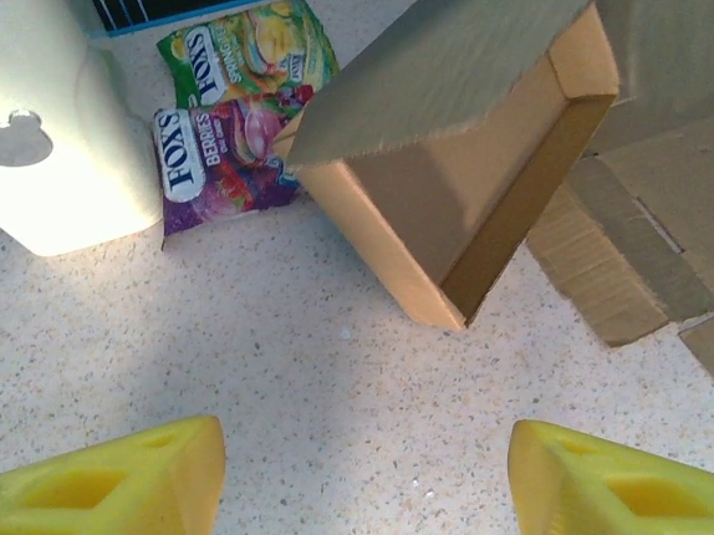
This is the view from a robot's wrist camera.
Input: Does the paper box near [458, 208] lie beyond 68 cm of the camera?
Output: no
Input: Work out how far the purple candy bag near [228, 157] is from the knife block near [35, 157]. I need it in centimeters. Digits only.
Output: 13
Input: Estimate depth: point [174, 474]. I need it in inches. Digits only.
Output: 3
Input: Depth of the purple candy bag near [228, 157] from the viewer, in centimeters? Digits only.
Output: 38
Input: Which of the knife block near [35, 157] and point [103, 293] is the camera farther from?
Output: point [103, 293]
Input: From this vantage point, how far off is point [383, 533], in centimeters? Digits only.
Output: 29
